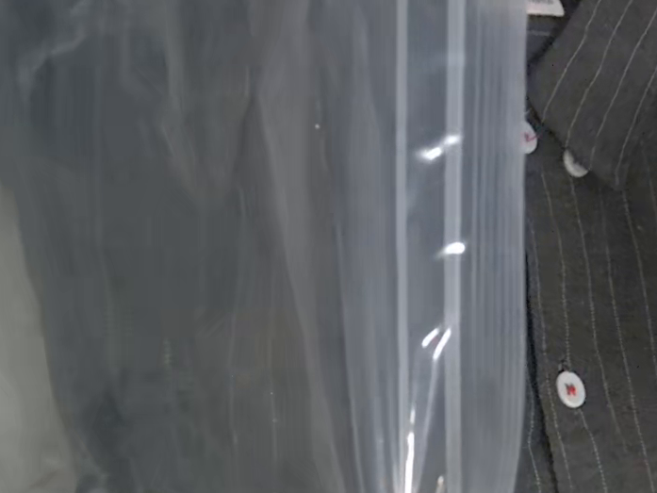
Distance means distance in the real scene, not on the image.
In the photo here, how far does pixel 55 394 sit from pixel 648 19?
0.249 metres

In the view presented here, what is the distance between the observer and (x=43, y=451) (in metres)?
0.166

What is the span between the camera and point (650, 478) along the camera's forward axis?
0.182 meters

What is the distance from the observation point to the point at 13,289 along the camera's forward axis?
177 millimetres

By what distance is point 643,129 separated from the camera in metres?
0.238

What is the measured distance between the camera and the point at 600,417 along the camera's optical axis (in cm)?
18.5

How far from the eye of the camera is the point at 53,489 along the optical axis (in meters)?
0.164

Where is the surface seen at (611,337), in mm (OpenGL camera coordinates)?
(94, -29, -199)

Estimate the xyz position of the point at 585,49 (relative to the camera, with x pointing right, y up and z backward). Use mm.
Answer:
(95, 65, -237)

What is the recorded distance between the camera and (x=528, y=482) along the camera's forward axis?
0.172 metres

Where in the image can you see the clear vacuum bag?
(450, 265)

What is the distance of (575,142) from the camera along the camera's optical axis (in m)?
0.221
